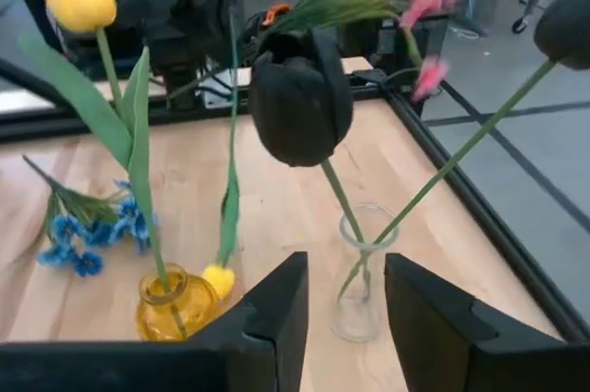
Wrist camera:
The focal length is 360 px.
Would moving the gripper right in the camera's view bring it closer to the yellow-amber vase?
No.
Would cropping away the right half of the photo leave the yellow-amber vase in it?
Yes.
For 'the gripper does not have the green leaf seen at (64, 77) on its ___ side' to be inaccurate in the camera view, which word goes in the blank, left or right?
Left.
For the green leaf to be deleted by the crop, which half of the frame should be trimmed off, left or right?
Left.
